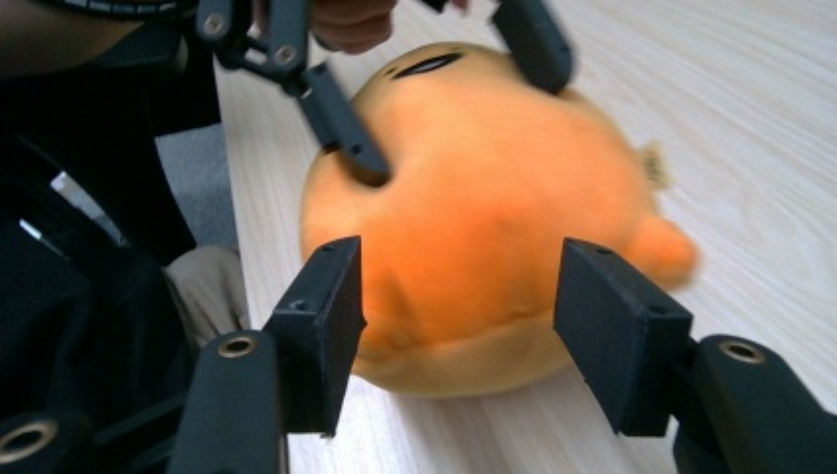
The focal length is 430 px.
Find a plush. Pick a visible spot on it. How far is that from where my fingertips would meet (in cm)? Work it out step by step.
Where the fingertips would meet: pixel (452, 262), depth ≈ 11.2 cm
Plush: pixel (516, 162), depth ≈ 11.8 cm
Ahead = object depth - fingertip depth = 11.8 - 11.2 = 0.6 cm
Right of the fingertips ≈ 1.8 cm
Down from the fingertips ≈ -2.7 cm
Straight-line distance = √(ahead² + right² + down²) = √(0.6² + 1.8² + (-2.7)²) = 3.3 cm
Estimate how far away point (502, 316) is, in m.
0.12
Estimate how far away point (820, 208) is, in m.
0.20
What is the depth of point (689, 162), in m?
0.23
